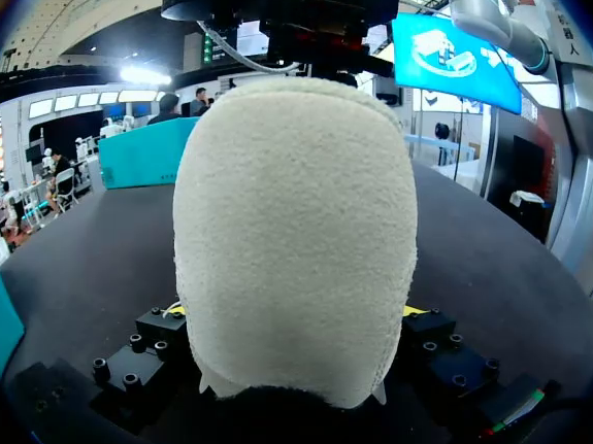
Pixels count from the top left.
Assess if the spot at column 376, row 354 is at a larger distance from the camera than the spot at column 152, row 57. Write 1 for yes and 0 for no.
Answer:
0
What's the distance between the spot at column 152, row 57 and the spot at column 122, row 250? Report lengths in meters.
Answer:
6.920
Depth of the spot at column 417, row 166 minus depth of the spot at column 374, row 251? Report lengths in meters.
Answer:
0.529
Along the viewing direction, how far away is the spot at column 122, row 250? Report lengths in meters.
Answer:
0.190
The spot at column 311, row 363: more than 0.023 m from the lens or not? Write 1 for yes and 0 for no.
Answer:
1
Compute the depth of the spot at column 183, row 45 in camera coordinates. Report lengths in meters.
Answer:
4.016
